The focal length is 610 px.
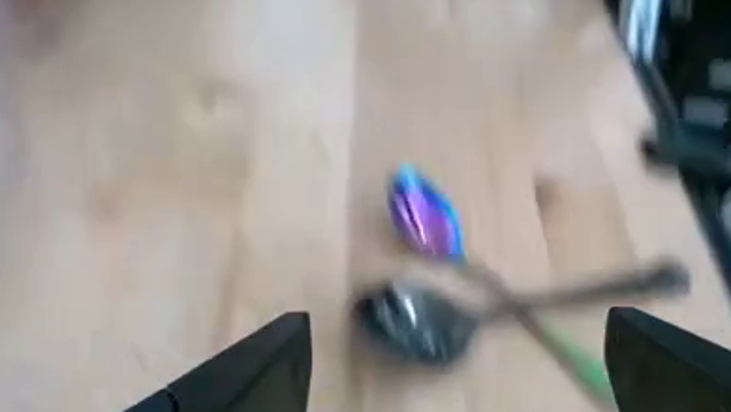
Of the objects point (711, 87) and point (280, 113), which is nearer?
point (280, 113)

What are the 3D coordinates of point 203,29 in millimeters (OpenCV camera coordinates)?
(-88, -97, 341)

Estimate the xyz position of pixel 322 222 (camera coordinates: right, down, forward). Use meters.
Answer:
(-0.018, 0.007, 0.266)

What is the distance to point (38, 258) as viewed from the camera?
233mm

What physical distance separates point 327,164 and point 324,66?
0.246 feet

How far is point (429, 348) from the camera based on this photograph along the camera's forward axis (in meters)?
0.218

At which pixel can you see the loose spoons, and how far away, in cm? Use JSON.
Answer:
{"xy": [421, 320], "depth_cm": 22.2}

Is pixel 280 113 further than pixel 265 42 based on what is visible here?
No

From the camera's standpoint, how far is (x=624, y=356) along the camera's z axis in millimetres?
95

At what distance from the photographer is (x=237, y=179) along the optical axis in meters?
0.274

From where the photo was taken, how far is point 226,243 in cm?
25.1

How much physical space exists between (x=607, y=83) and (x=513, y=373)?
0.226m

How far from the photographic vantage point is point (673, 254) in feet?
0.957

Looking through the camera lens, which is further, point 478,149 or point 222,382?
point 478,149

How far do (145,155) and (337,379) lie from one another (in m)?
0.133

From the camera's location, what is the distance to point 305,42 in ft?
1.148

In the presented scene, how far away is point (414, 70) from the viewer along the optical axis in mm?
351

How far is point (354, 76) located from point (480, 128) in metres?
0.075
